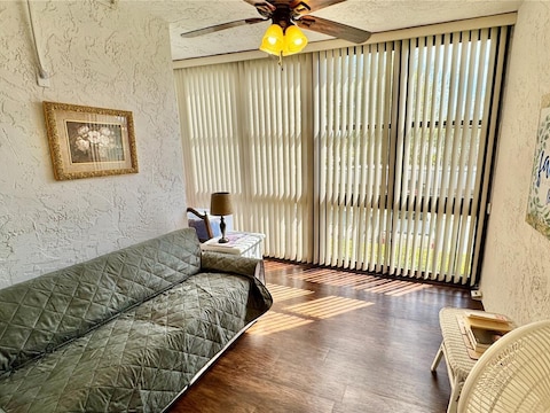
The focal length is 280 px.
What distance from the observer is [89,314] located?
5.99ft

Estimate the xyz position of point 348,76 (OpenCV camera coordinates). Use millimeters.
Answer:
(806, -1383, 2886)

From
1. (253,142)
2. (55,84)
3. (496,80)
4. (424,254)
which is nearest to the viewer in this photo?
(55,84)

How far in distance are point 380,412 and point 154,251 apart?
189 centimetres

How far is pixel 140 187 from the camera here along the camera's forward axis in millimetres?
2459

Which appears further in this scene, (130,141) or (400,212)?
(400,212)

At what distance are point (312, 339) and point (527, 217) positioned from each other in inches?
68.3

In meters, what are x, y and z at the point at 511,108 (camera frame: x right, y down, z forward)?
(1.97, -0.81, 2.07)

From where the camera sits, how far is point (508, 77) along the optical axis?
220 cm

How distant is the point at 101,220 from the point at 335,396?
199 cm

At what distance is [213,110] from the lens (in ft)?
12.1

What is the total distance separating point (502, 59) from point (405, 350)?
2.60m

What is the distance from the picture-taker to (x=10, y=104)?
1.75 metres

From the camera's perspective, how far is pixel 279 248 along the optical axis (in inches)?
147

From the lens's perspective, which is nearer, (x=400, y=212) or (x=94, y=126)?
(x=94, y=126)

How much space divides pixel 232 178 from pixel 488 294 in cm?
314

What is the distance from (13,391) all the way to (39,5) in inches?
80.3

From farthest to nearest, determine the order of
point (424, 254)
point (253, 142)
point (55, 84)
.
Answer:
1. point (253, 142)
2. point (424, 254)
3. point (55, 84)

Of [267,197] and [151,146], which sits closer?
[151,146]

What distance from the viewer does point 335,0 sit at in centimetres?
138

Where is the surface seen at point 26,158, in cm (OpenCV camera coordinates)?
(-140, -27, 182)

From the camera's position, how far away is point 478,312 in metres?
1.56

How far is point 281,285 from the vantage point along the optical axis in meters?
3.12
